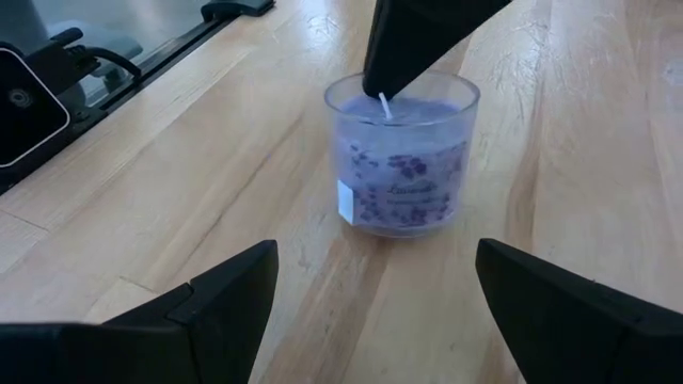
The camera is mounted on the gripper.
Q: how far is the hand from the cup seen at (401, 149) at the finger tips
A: My estimate: 0.033 m.
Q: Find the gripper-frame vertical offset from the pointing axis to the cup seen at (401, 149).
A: Go 0.031 m up.
